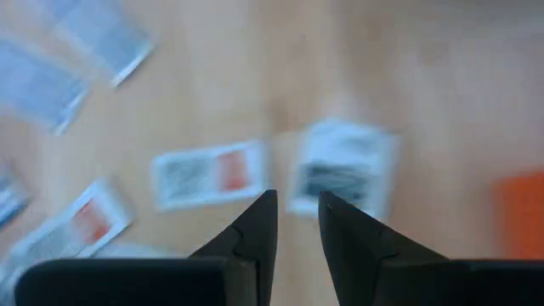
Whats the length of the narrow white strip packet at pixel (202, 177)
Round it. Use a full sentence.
In real life, the narrow white strip packet at pixel (202, 177) is about 0.06 m long.
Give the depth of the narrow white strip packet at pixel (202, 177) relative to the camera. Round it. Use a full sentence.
The narrow white strip packet at pixel (202, 177) appears at a camera distance of 0.16 m.
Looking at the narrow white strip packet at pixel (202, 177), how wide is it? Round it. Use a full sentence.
The real-world width of the narrow white strip packet at pixel (202, 177) is close to 0.03 m.
